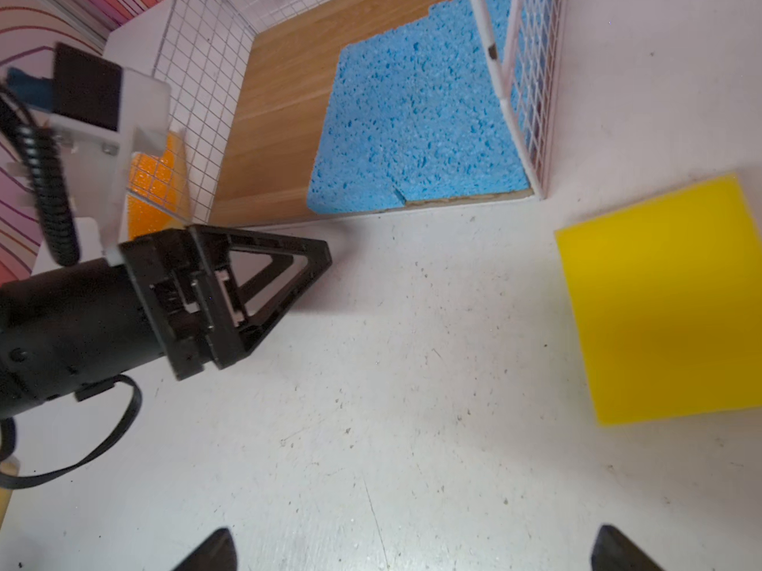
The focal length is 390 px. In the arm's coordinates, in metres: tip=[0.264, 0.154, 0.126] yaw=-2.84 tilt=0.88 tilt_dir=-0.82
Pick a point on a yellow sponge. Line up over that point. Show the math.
Yellow sponge: at (685, 300)
Spot straight below the gripper: (512, 501)
Error right in the image: about 0.081 m
Error up in the image: about 0.074 m
Image right, in the arm's axes = (cos(yaw), sin(yaw)) = (cos(-2.84), sin(-2.84)) = (-0.955, -0.297)
Image up, in the arm's axes = (-sin(yaw), cos(yaw)) = (0.297, -0.955)
Move = error right * image right + error up * image up = 0.081 * (-0.955, -0.297) + 0.074 * (0.297, -0.955) = (-0.055, -0.095) m
Target = tip + move = (0.264, 0.154) + (-0.055, -0.095) = (0.209, 0.059) m
Length of the move = sqrt((-0.055)^2 + (-0.095)^2) = 0.110 m
Lined up to begin with (within 0.02 m)? 0.110 >= 0.02, so no
